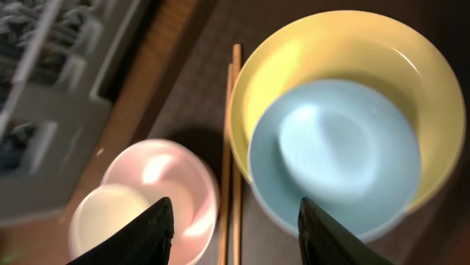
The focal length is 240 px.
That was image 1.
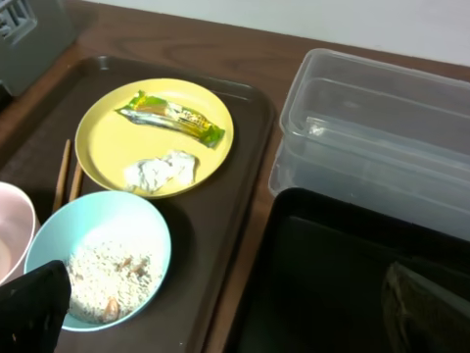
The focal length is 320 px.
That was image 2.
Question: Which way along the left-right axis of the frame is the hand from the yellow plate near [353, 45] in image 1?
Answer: left

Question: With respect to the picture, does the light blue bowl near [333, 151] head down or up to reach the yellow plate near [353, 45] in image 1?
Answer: up

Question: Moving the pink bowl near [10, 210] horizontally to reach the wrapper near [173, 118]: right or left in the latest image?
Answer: right

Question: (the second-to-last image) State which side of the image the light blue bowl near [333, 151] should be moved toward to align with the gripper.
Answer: left

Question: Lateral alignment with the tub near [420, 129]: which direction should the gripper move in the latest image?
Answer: right

